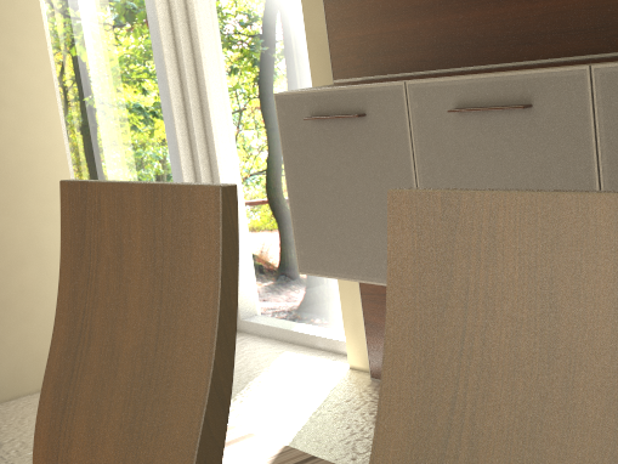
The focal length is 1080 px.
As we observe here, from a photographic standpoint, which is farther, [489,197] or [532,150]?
[532,150]

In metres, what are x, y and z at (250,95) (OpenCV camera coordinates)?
(-0.23, -0.54, 4.33)

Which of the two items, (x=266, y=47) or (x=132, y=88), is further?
(x=132, y=88)

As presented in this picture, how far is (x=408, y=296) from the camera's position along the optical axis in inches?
30.4

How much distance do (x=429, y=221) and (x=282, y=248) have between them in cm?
362

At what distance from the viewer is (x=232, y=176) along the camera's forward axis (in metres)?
4.57

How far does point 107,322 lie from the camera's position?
115cm

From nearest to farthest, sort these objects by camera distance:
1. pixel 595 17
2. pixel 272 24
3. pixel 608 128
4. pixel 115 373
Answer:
1. pixel 115 373
2. pixel 608 128
3. pixel 595 17
4. pixel 272 24

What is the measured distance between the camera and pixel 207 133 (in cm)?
463

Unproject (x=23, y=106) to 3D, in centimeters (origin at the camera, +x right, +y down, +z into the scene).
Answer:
(-107, -47, 413)

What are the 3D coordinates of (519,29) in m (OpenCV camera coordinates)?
(0.57, -0.55, 2.91)

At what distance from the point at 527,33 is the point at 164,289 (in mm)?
2059

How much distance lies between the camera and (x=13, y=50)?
4.10 metres

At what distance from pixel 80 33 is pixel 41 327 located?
117cm

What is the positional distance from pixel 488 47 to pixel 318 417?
4.21 feet

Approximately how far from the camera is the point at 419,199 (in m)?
0.76

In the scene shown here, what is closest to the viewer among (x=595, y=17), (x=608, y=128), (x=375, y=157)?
(x=608, y=128)

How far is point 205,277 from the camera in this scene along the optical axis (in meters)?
0.99

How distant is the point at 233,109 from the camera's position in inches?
176

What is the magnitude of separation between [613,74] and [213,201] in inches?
59.5

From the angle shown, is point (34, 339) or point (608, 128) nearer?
point (608, 128)

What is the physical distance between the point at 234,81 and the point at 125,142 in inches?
20.6

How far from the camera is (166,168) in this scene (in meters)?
4.62
